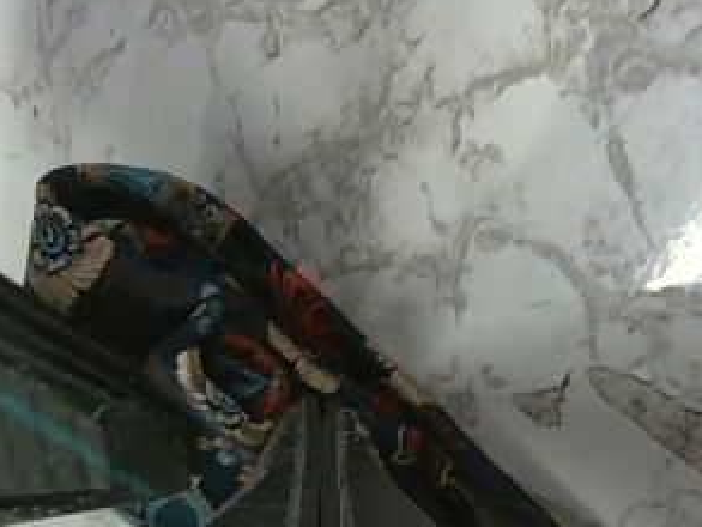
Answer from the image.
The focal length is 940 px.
Check if the spot at 221,358 is closer to camera than the spot at 97,94.
Answer:
Yes
Estimate how far from the lens the spot at 195,511 is. In millimeters, please. Roughly is fine. Spell it out.
Answer:
One hundred forty-eight millimetres
Length of the straight line joining the spot at 454,192 and the spot at 477,334, in millimeters? Roughly is fine. Spell it out.
Answer:
Twenty-one millimetres
Pick the nearer of the spot at 118,489 and the spot at 662,120.
Answer:
The spot at 662,120
At what distance from the camera does the spot at 454,192 appear, in millimeters? Roughly is fine. Spell it out.
Answer:
One hundred thirty-six millimetres
Give me the range from the camera to the spot at 477,334. In millimeters, please. Roughly is fine. Spell it out.
Answer:
One hundred thirty-nine millimetres
Based on this photo, what's the distance between the spot at 118,489 and the spot at 97,94, in millimeters? Roughly is fine. Spell it out.
Answer:
Ninety-five millimetres
Measure the spot at 221,358 to the spot at 195,511, straight line. In millimeters, please. Roughly is fine. Spell it out.
Answer:
Twenty-six millimetres
